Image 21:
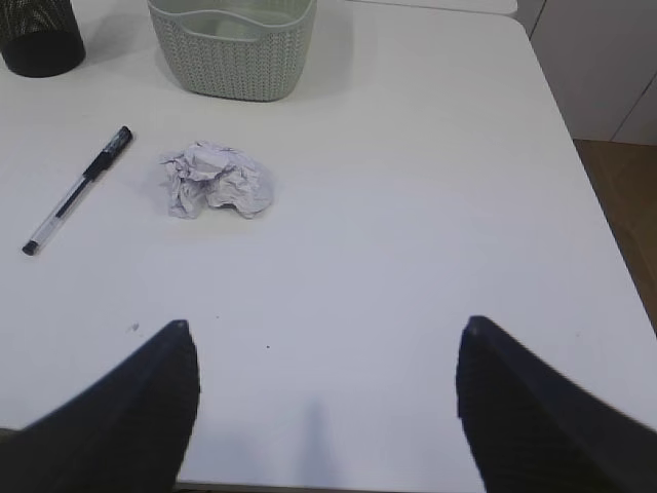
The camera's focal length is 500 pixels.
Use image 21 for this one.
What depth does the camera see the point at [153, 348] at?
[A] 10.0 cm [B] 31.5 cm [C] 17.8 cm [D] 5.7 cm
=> A
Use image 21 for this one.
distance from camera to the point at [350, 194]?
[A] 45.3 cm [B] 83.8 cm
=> A
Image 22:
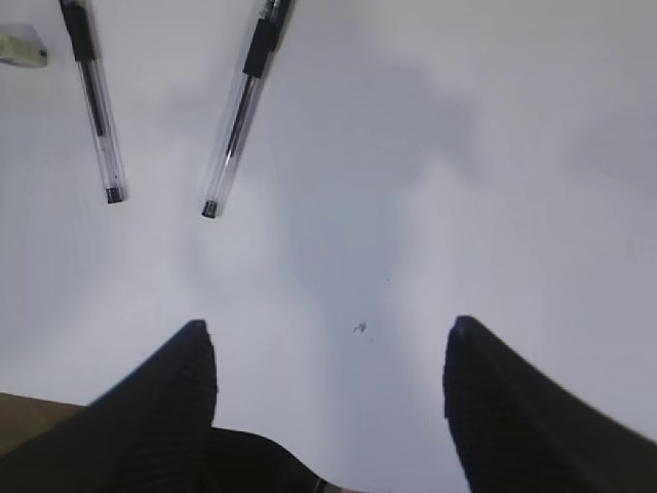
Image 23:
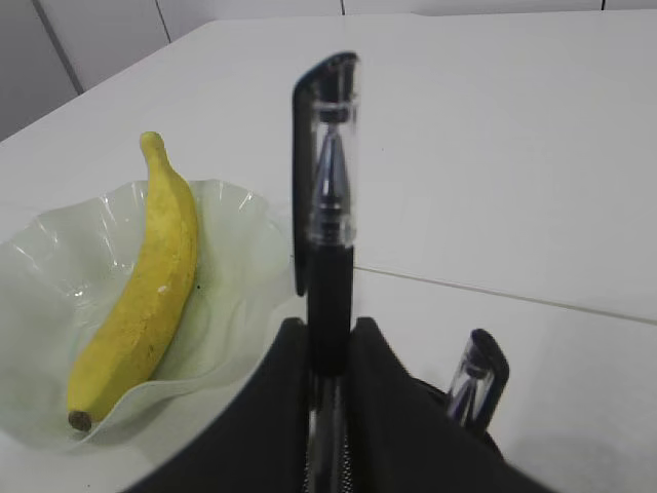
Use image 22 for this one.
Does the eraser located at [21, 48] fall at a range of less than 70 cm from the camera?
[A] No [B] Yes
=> B
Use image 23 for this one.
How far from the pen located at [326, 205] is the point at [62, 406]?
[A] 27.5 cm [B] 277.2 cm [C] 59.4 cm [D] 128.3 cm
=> A
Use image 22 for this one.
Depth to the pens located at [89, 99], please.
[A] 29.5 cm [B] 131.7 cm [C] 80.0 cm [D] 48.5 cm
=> A
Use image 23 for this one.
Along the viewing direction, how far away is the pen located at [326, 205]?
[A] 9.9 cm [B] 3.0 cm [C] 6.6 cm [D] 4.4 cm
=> A
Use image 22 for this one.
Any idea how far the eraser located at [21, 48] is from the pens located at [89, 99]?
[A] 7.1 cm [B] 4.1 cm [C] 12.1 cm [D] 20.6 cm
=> B
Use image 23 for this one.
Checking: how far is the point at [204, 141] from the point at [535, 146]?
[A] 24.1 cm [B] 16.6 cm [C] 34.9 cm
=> C
